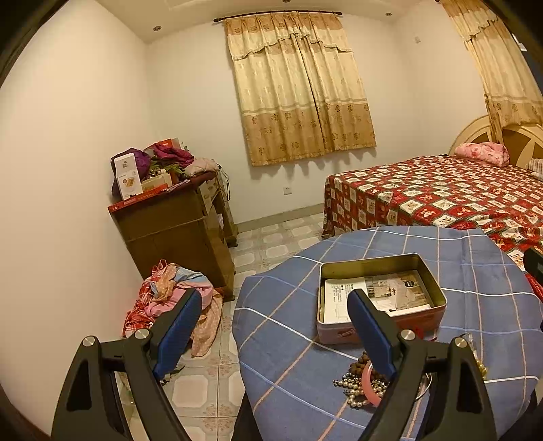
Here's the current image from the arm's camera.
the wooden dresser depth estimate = 3.7 feet
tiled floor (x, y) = (272,244)
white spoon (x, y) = not in the image
